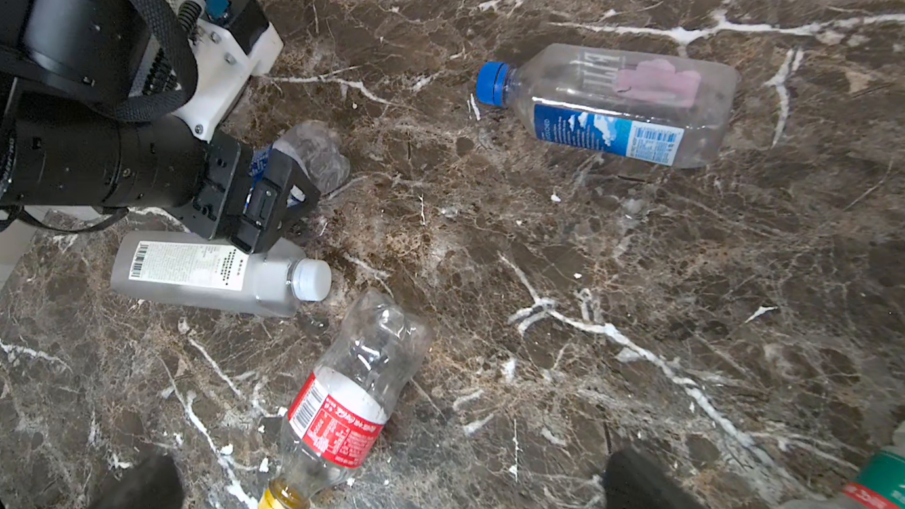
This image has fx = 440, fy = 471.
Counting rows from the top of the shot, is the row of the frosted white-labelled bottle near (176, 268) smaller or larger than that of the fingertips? Smaller
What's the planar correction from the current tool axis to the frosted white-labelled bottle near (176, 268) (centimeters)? Left 17.6 cm; down 10.8 cm
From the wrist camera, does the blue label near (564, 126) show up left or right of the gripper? Right
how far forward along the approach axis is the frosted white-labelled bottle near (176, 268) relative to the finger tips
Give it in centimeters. 25.2 cm
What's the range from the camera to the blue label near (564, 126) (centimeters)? 30.2 cm
